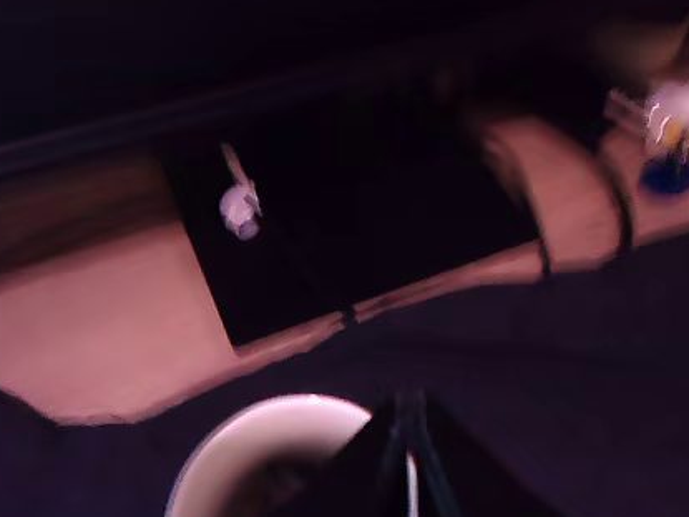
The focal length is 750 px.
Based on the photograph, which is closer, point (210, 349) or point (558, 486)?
point (558, 486)

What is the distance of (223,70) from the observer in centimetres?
29.1

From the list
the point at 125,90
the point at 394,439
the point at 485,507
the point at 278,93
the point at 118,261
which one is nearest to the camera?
the point at 485,507

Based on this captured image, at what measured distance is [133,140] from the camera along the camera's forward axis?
298 mm

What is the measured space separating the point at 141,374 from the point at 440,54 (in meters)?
0.206

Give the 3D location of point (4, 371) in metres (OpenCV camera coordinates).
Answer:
(-0.162, 0.054, 0.368)

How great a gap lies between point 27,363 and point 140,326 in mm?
54

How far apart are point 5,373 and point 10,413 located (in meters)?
0.049

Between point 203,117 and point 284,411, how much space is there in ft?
0.402

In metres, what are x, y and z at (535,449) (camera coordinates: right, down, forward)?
(0.084, 0.084, 0.326)

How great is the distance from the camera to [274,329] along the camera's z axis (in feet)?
1.231

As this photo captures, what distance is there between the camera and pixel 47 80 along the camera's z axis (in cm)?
26.6

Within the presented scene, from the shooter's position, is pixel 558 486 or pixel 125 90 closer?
pixel 125 90

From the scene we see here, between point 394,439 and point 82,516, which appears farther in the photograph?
point 82,516

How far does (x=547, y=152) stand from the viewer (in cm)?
46.3

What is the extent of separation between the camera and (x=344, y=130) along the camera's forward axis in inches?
18.04

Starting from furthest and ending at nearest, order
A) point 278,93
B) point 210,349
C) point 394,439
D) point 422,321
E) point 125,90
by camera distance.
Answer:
1. point 210,349
2. point 422,321
3. point 278,93
4. point 125,90
5. point 394,439

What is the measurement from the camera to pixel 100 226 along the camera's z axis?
0.426 metres

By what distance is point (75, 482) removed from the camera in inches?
12.43

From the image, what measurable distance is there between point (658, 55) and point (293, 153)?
24.6cm

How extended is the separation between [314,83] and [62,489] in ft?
0.644

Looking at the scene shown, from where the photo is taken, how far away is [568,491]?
12.48 inches

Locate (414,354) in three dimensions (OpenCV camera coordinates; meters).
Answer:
(0.032, 0.045, 0.344)
